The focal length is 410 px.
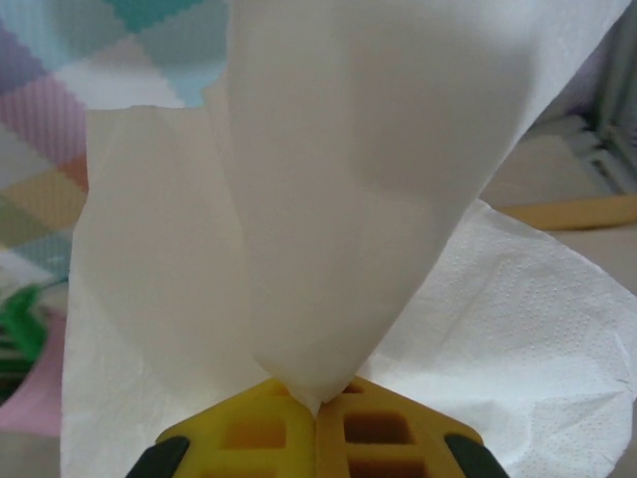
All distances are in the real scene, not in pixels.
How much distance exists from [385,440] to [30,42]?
0.43 metres

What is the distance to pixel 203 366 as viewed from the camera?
0.10 metres

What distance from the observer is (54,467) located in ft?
1.44

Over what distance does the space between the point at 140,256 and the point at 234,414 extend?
57 millimetres

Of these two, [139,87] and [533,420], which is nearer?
[533,420]

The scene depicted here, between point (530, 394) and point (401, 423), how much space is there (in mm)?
78

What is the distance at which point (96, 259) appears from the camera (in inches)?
4.22

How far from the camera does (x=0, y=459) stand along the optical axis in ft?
1.53

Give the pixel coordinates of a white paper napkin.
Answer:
(345,196)

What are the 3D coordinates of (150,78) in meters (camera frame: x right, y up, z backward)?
(-0.160, 0.153, -0.383)

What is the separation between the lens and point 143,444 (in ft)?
0.33

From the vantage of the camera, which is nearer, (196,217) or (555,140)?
(196,217)

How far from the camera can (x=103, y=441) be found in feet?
0.32

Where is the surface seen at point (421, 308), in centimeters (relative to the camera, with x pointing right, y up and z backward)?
(3.1, -2.1, -12.4)

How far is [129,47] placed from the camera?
0.36 m

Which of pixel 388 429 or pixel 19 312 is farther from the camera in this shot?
pixel 19 312

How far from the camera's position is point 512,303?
0.414ft
